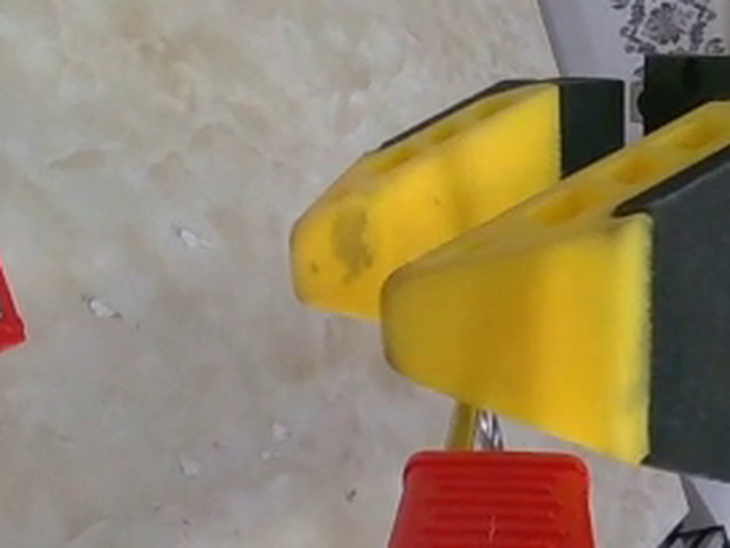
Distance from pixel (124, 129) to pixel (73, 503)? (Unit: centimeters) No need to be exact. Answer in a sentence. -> As the crow flies, pixel (73, 503) to pixel (124, 129) is 12 centimetres.
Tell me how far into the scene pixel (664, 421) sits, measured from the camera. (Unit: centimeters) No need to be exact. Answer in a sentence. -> Pixel (664, 421) lies at roughly 14 centimetres from the camera.
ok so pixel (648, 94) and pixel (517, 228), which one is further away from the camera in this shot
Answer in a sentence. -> From the camera's viewpoint, the farther of pixel (648, 94) and pixel (517, 228) is pixel (648, 94).
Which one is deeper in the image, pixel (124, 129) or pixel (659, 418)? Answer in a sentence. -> Comparing pixel (124, 129) and pixel (659, 418), the more distant object is pixel (124, 129).
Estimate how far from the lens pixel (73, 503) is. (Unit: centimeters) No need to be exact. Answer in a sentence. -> Seen from the camera, pixel (73, 503) lies at a depth of 29 centimetres.
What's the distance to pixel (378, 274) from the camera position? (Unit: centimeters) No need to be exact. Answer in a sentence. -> The depth at pixel (378, 274) is 19 centimetres.
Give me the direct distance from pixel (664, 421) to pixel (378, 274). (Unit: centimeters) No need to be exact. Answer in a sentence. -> Taking depth into account, pixel (664, 421) and pixel (378, 274) are 7 centimetres apart.
